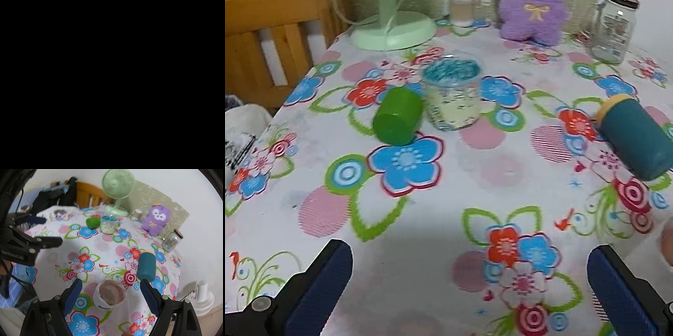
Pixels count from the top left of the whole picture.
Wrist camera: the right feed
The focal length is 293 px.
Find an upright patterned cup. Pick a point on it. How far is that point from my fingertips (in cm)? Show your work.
Where the fingertips would meet: pixel (467, 237), depth: about 13.1 cm
Upright patterned cup: pixel (451, 94), depth: about 30.8 cm
Forward = object depth - fingertip depth = 30.8 - 13.1 = 17.7 cm
Right of the fingertips: about -1.7 cm
Down from the fingertips: about -10.6 cm
Straight-line distance = sqrt(forward^2 + right^2 + down^2) = sqrt(17.7^2 + (-1.7)^2 + (-10.6)^2) = 20.7 cm
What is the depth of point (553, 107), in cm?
40.0
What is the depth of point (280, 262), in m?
0.222
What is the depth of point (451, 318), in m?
0.208
